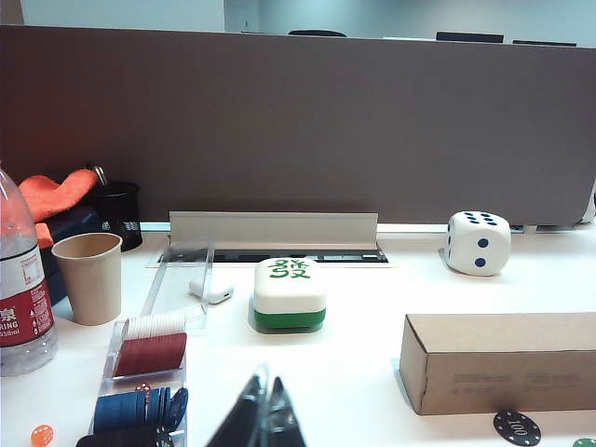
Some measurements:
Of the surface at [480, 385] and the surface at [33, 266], the surface at [480, 385] is lower.
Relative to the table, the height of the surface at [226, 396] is zero inches.
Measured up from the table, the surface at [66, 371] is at zero inches.
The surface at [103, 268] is three inches above the table.
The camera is twelve inches above the table.
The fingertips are nine inches off the table.
